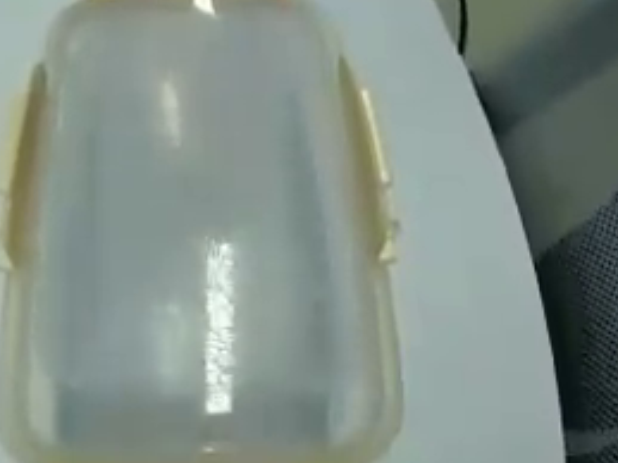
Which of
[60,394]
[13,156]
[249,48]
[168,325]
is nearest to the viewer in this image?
[13,156]

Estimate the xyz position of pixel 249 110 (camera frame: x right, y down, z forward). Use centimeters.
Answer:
(-2.4, -5.0, 20.4)

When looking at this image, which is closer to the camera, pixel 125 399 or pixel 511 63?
pixel 125 399

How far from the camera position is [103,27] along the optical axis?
0.188 metres

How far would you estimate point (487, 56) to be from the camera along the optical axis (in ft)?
1.030

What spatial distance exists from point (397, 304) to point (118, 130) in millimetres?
147

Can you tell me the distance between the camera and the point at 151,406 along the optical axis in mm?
158

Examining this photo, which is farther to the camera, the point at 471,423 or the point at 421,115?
the point at 421,115

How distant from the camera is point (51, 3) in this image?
0.878 ft

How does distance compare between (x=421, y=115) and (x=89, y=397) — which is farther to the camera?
(x=421, y=115)

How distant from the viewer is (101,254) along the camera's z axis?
0.174 meters

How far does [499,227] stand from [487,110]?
9.7cm

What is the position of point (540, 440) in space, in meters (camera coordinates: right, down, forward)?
(0.123, 0.104, 0.226)

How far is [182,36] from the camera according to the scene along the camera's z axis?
20.0 centimetres

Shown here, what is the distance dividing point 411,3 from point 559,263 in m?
0.206

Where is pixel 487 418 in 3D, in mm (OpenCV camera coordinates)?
(90, 88, 224)

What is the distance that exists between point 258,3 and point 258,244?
0.333 ft

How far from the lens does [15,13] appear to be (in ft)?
0.850

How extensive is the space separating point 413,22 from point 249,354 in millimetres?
263

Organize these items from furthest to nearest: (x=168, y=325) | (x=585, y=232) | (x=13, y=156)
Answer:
(x=585, y=232)
(x=168, y=325)
(x=13, y=156)

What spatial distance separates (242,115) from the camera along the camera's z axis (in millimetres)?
203

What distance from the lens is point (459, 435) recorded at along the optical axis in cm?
21.7

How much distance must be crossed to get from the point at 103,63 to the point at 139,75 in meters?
0.016
